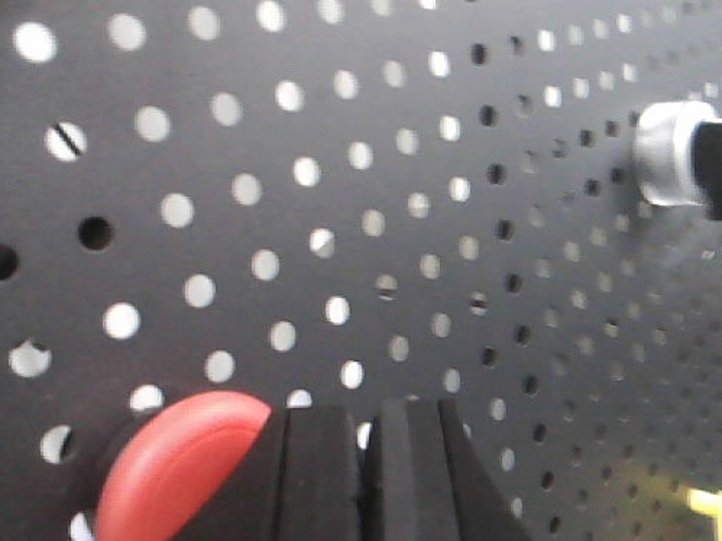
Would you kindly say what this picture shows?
It shows a close, angled view of a dark panel full of round holes, with a rounded red object at the lower left and a silvery cylinder at the upper right.
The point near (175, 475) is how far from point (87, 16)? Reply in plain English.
My estimate is 87 millimetres.
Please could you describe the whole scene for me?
A dark panel with rows of round holes fills most of the view, and light shows through many of them. A smooth red object is at the lower left, a silvery cylinder with a black part is at the upper right, and something yellow is at the lower right edge. Dark gripper fingers reach in from the bottom.
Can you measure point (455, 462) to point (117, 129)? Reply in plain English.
Straight line: 89 millimetres.
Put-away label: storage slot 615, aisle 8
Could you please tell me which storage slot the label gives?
Slot 615
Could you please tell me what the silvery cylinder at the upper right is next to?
A dark panel full of holes
